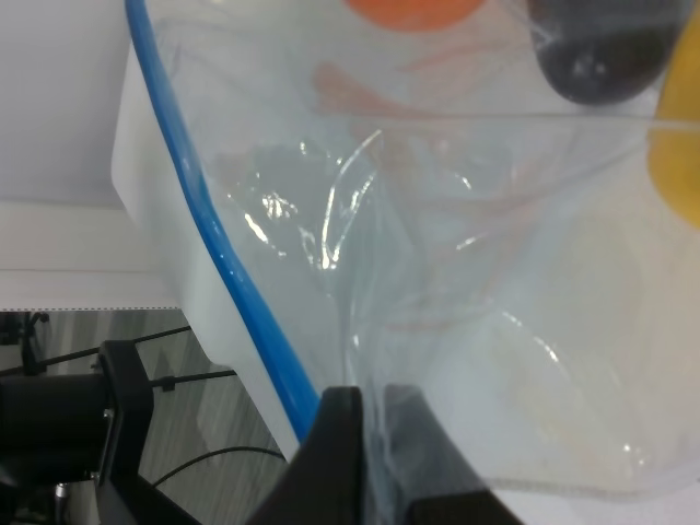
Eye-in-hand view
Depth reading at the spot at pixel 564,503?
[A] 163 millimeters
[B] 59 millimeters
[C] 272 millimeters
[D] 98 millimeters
[C]
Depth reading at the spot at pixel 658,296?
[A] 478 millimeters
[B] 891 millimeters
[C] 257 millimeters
[C]
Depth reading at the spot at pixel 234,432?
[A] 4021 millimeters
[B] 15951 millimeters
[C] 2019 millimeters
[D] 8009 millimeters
[C]
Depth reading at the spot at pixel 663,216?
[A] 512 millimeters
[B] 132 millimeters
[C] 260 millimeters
[C]
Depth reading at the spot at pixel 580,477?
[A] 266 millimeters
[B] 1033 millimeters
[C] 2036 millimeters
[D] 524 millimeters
[A]
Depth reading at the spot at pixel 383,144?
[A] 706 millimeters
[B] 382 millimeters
[B]
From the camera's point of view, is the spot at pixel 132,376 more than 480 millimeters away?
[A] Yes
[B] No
[A]
